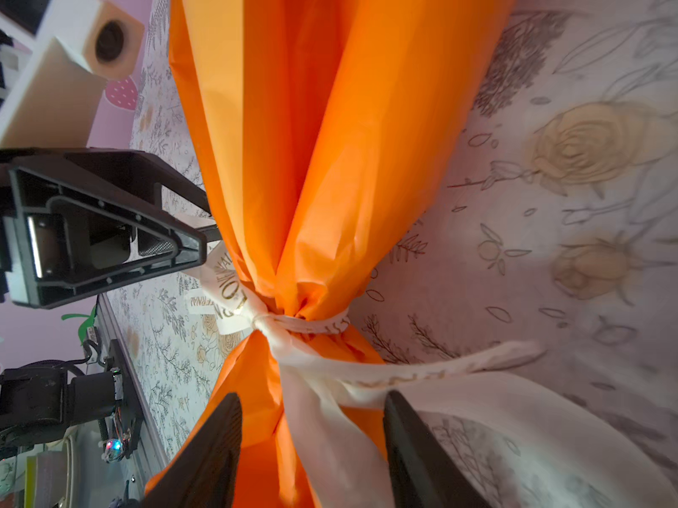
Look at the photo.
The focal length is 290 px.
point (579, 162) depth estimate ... 10.6 cm
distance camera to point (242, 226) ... 9.9 cm
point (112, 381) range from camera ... 41.5 cm
